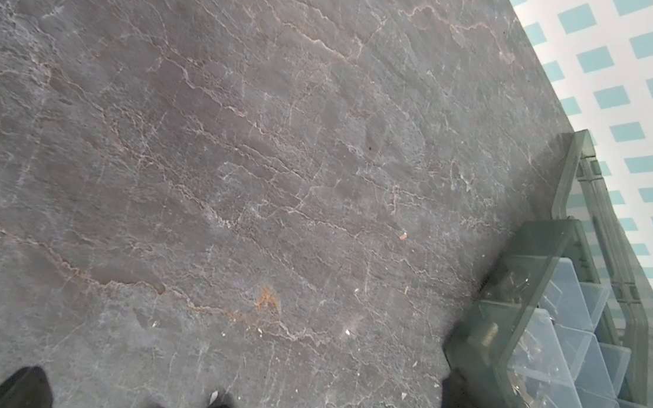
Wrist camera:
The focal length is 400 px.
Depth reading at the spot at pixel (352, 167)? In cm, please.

30.7

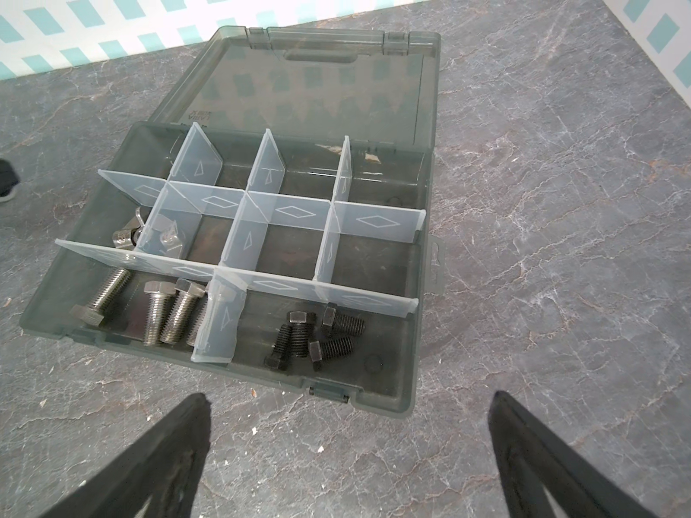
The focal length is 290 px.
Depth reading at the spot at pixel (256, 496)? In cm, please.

21.3

